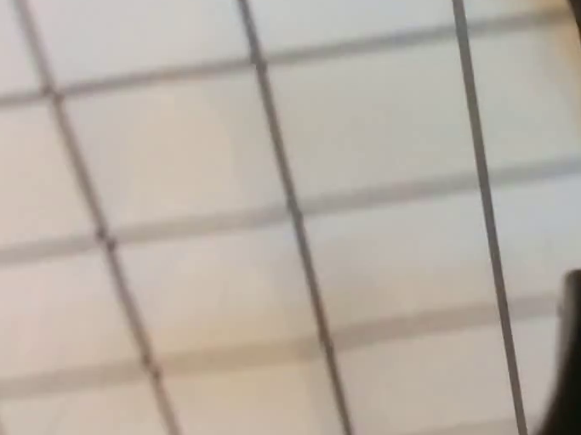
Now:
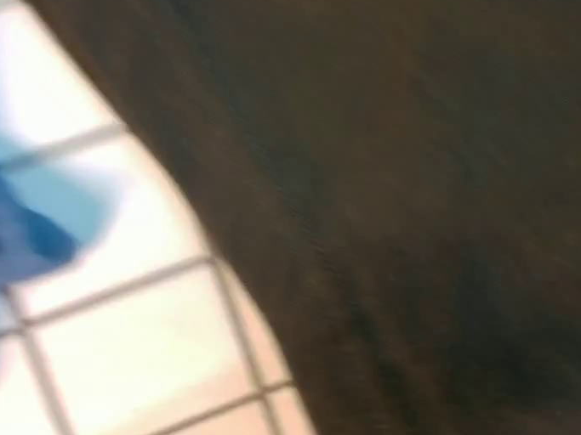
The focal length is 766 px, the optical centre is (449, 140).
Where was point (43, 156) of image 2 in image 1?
out of view
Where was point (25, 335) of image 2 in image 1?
out of view
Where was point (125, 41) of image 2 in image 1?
out of view
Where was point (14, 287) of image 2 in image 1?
out of view
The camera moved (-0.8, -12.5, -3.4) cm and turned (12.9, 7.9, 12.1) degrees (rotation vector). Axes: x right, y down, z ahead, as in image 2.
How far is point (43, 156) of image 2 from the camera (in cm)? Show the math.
Same point in image 1: out of view, so can't triangulate
Depth ≈ 18.3 cm
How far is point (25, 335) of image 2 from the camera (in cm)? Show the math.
Same point in image 1: out of view, so can't triangulate
Depth ≈ 18.3 cm
